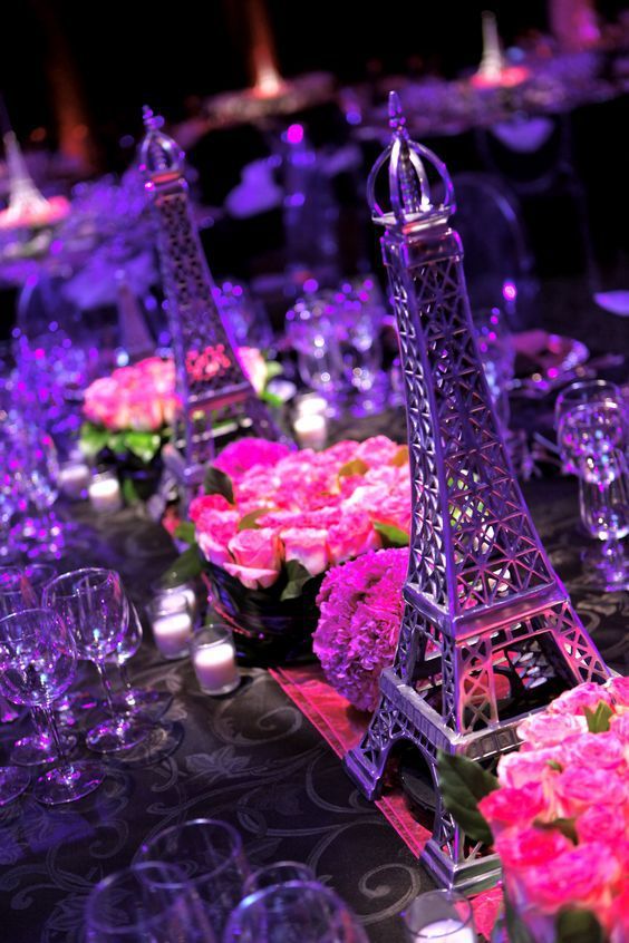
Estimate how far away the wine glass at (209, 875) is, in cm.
122.7
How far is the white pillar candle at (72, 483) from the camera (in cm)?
356.2
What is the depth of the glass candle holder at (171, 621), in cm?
248.2
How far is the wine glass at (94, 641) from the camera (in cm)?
212.7
